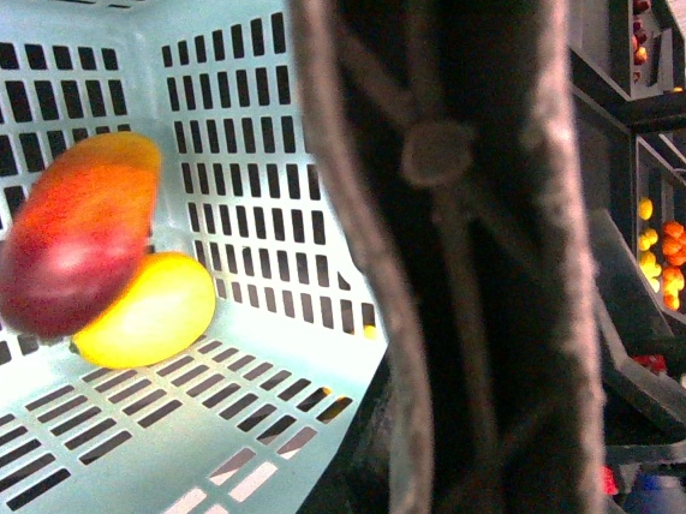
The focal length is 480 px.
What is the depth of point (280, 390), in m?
0.285
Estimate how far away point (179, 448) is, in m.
0.245
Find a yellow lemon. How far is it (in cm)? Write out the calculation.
Pixel: (148, 311)
Opposite edges: (107, 367), (202, 265)
Size in the image = sqrt((202 - 107)^2 + (367 - 265)^2) = 139 px
Physical size ≈ 8.2 cm
Depth = focal length * physical size / size in the image = 480 * 8.2 / 139 = 28.3 cm
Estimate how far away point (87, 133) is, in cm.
28.0
